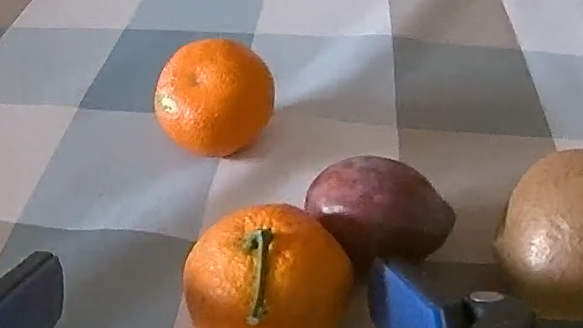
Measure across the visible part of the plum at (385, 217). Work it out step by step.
True span ≈ 3.7 cm
Edges: (338, 162), (421, 260)
Span in pixels = √((421 - 338)² + (260 - 162)²) = 128 px
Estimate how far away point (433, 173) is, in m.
0.212
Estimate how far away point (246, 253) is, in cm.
14.8
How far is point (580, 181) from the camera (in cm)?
14.6
